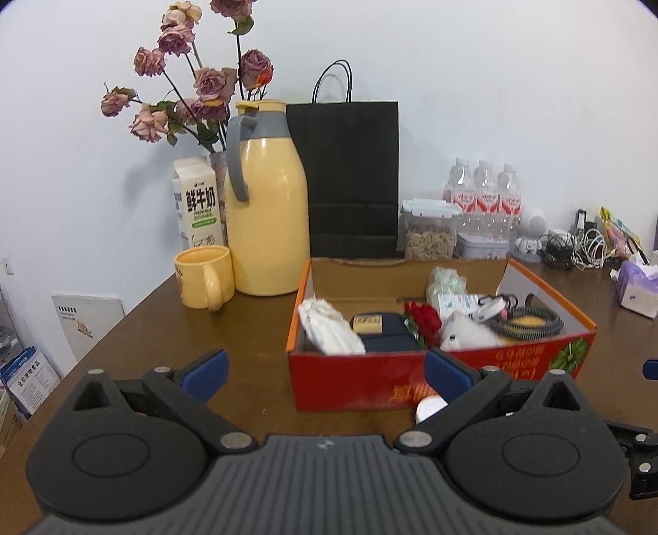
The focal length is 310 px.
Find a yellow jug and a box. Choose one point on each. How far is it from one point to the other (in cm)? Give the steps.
Yellow jug: pixel (266, 179), depth ≈ 43.6 cm
Box: pixel (357, 287), depth ≈ 46.4 cm
Difference across the image ≈ 21.1 cm
Depth difference = 46.4 − 43.6 = 2.8 cm
Total distance = √(difference across the image² + depth difference²) = √(21.1² + 2.8²) = 21.3 cm
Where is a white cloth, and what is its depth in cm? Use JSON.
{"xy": [325, 326], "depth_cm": 27.7}
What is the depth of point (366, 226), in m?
0.596
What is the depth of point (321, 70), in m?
0.580
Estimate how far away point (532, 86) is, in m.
0.540
